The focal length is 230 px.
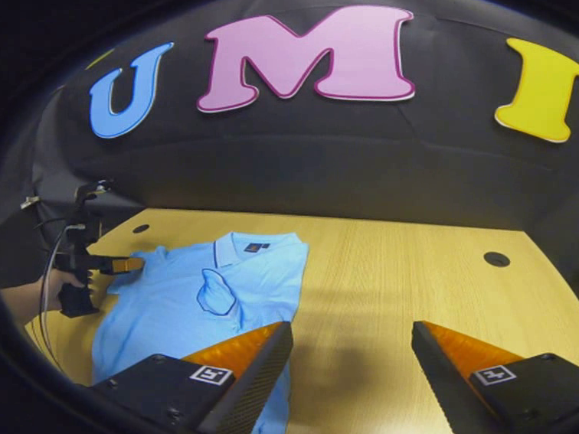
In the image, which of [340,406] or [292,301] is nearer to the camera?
[340,406]

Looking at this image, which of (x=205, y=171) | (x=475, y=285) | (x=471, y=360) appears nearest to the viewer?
(x=471, y=360)

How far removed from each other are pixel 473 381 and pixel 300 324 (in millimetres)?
258

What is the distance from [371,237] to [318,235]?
11.2 cm

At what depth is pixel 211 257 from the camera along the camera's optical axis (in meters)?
0.438

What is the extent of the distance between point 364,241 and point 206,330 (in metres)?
0.347

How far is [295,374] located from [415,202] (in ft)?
1.438

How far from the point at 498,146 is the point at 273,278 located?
496 millimetres

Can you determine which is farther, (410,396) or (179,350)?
(179,350)

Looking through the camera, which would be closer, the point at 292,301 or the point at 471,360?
the point at 471,360

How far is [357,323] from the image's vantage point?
0.863ft

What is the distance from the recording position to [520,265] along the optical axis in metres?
0.275

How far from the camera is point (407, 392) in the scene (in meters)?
0.149

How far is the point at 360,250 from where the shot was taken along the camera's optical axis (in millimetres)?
417

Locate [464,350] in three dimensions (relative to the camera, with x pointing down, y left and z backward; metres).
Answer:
(0.075, -0.082, -0.070)

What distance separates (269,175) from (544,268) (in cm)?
67.4

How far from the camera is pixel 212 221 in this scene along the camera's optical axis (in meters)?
0.612

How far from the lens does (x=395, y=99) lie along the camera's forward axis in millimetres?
308

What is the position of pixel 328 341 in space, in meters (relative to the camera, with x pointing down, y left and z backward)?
(0.172, -0.039, -0.243)

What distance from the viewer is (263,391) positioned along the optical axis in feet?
0.254

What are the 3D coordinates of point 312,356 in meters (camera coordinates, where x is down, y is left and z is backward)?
(0.183, -0.016, -0.225)

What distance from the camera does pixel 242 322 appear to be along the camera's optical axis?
0.284 meters

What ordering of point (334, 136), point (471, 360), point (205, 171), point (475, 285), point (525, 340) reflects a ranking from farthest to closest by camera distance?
point (205, 171), point (334, 136), point (475, 285), point (525, 340), point (471, 360)
